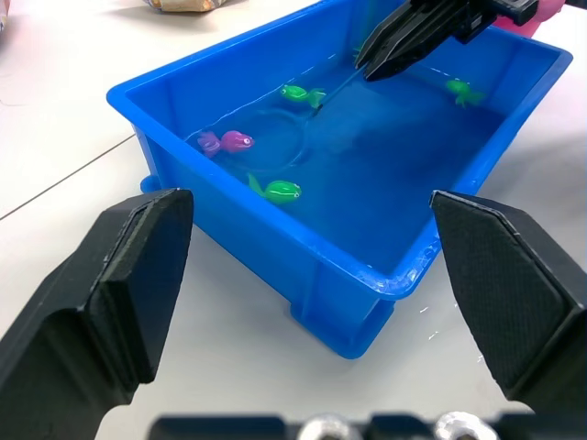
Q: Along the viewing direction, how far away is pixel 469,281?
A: 3.2 in.
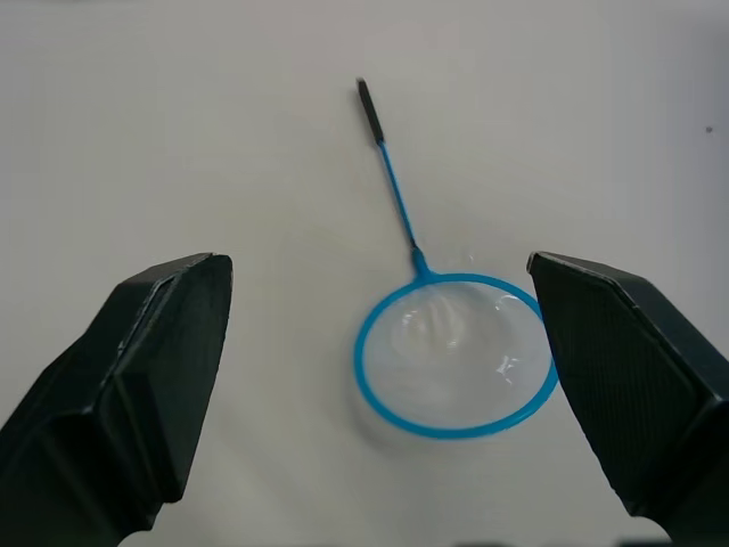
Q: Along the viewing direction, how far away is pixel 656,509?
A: 2.5 in.
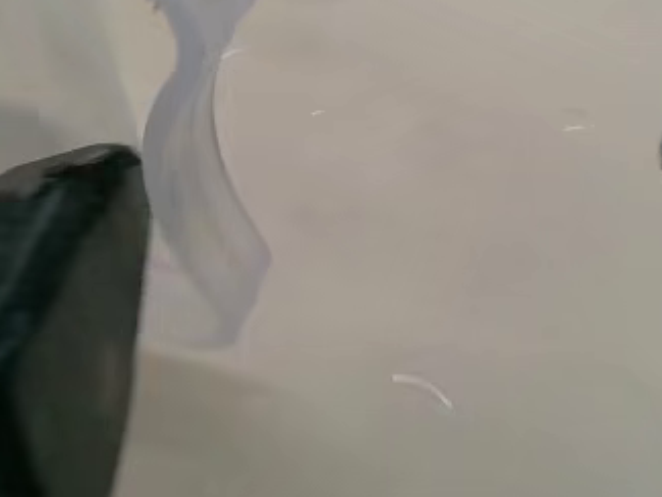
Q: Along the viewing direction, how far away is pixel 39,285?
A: 2.6 in.
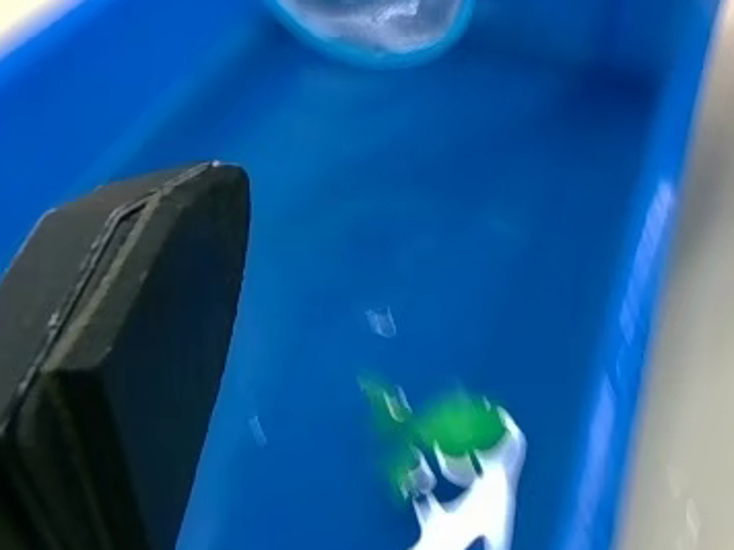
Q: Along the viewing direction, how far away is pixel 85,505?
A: 2.6 in.
